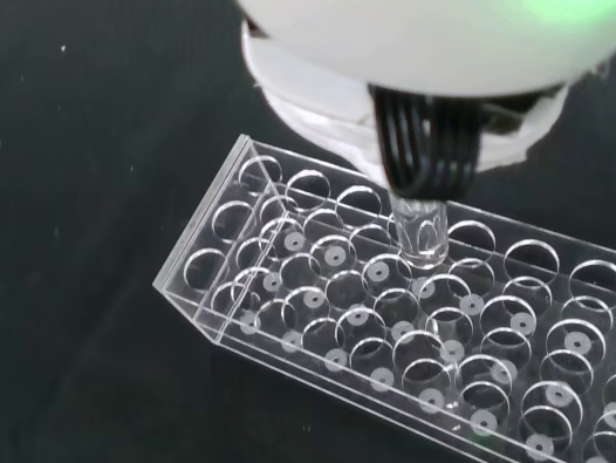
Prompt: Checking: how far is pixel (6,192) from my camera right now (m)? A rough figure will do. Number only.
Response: 0.42

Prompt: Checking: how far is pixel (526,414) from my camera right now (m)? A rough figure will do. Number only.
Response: 0.30

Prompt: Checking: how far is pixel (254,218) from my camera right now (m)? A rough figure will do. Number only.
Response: 0.33

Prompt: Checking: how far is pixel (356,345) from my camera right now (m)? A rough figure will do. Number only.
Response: 0.33

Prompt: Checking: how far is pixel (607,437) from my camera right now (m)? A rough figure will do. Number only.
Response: 0.29

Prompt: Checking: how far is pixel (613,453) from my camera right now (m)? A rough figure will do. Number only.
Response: 0.29

